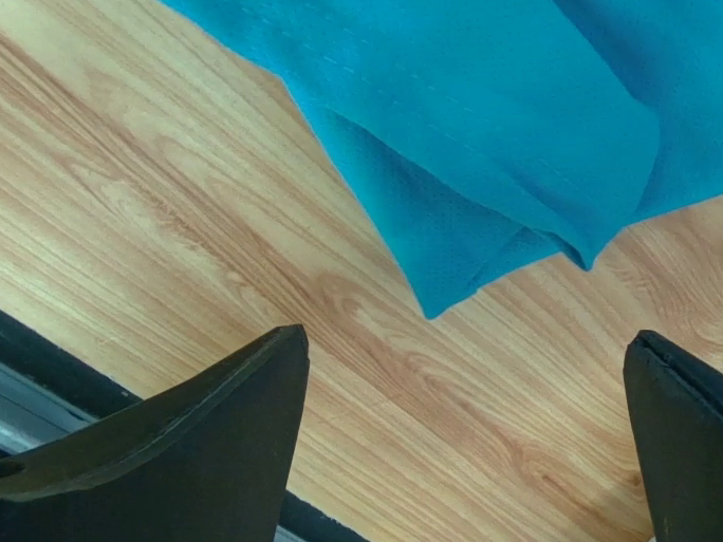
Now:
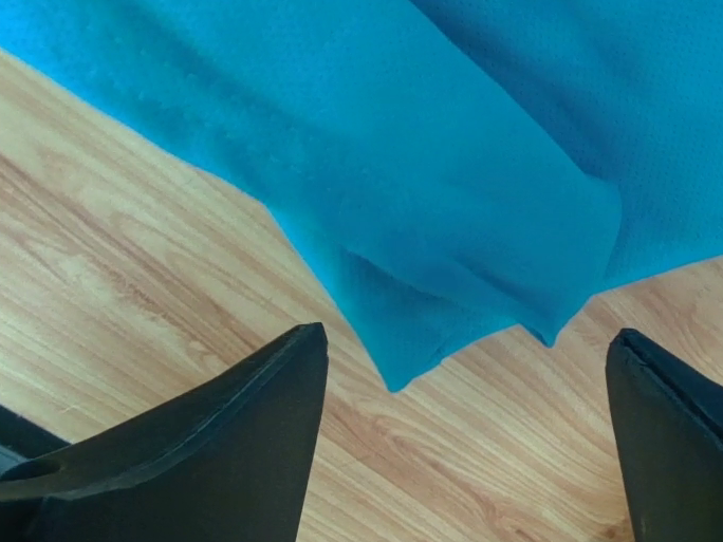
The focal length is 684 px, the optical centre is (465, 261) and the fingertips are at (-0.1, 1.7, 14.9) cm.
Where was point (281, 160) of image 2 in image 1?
[335, 59]
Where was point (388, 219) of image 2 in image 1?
[436, 124]
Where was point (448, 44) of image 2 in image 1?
out of view
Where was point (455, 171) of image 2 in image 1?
[502, 79]
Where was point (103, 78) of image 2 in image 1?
out of view
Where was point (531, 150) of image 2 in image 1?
[574, 69]
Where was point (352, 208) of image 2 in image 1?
[402, 111]
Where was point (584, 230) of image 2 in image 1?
[621, 156]
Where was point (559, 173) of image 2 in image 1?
[603, 90]
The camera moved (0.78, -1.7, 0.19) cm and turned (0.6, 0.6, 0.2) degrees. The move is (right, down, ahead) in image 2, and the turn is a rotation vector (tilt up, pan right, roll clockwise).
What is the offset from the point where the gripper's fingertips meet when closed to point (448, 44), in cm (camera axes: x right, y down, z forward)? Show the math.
In image 1: out of view, so can't triangulate
Estimated depth ≈ 13.6 cm
Right of the camera = (x - centre x) · depth / focal length = (448 - 465) · 13.6 / 684 = -0.3 cm
Down from the camera = (y - centre y) · depth / focal length = (44 - 261) · 13.6 / 684 = -4.3 cm
Offset = (right, down, depth) - fingertips = (-0.3, -4.3, 13.6) - (-0.1, 1.7, 14.9) = (-0.2, -6.0, -1.3) cm
If I closed now, would that point be between the fingertips? no
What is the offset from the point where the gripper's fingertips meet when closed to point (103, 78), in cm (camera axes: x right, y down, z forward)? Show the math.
In image 1: out of view, so can't triangulate
Estimated depth ≈ 13.3 cm
Right of the camera = (x - centre x) · depth / focal length = (103 - 465) · 13.3 / 684 = -7.0 cm
Down from the camera = (y - centre y) · depth / focal length = (78 - 261) · 13.3 / 684 = -3.6 cm
Offset = (right, down, depth) - fingertips = (-7.0, -3.6, 13.3) - (-0.1, 1.7, 14.9) = (-6.9, -5.3, -1.6) cm
If I closed now, would that point be between the fingertips? no
